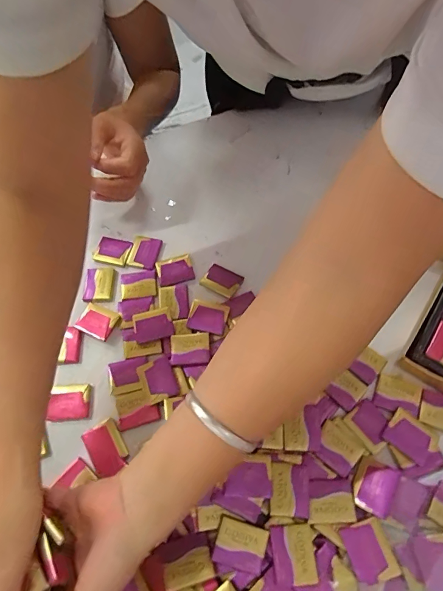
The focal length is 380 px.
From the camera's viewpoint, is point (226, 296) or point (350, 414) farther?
point (226, 296)

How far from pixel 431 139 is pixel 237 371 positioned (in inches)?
6.31

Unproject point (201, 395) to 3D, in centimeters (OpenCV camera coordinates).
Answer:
(-1.3, 6.7, 25.4)

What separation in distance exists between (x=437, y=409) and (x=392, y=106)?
28.0cm

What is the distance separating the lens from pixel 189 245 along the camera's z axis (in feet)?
1.449

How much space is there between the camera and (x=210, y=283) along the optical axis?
1.357 ft

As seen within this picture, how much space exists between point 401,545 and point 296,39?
0.371 meters

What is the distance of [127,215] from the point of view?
47.0 centimetres

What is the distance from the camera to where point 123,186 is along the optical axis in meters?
0.403

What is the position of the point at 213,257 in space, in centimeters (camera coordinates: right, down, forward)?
(-0.9, -4.3, 43.5)

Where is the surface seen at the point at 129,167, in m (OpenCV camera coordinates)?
(-0.098, -0.136, 0.403)

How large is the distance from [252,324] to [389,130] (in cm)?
13.1

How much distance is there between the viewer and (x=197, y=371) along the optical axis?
1.228 ft

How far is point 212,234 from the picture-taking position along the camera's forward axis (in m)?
0.447

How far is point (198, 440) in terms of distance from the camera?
24.6 centimetres

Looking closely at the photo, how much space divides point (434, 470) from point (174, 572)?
9.14 inches

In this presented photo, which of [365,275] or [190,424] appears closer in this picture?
[365,275]

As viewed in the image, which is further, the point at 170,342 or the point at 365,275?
the point at 170,342

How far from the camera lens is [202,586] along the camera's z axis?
0.291 metres

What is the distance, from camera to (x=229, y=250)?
1.440 ft

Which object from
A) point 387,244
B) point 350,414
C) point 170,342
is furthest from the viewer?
point 170,342

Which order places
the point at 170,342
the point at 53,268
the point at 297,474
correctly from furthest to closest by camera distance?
the point at 170,342, the point at 297,474, the point at 53,268

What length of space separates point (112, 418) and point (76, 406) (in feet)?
0.118
